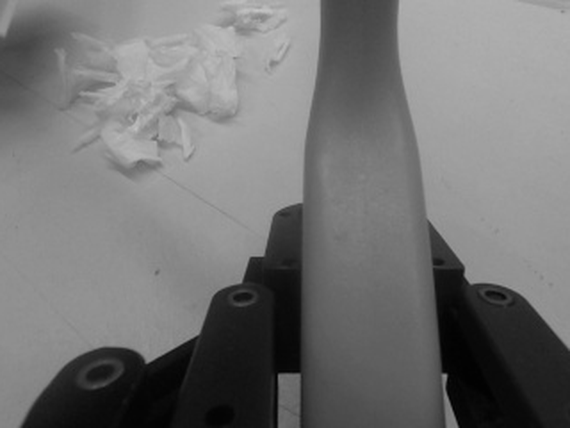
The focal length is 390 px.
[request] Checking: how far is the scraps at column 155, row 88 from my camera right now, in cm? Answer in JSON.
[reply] {"result_cm": 26.1}
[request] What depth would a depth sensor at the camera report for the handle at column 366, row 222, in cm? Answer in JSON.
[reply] {"result_cm": 7.3}
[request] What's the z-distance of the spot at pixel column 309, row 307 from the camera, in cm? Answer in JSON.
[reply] {"result_cm": 7.0}
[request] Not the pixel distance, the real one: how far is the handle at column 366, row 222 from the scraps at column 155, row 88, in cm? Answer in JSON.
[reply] {"result_cm": 22.9}
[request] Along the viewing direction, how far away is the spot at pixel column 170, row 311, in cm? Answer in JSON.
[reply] {"result_cm": 19.4}
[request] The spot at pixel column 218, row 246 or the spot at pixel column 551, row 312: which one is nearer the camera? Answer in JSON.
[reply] {"result": "spot at pixel column 551, row 312"}
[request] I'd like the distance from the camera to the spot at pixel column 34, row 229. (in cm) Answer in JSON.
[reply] {"result_cm": 23.7}
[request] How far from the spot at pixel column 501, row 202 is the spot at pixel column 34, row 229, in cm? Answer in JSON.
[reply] {"result_cm": 26.7}
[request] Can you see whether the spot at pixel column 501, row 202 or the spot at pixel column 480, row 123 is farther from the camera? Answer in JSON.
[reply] {"result": "spot at pixel column 480, row 123"}
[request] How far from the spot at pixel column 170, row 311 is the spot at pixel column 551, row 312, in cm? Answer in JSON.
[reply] {"result_cm": 17.8}
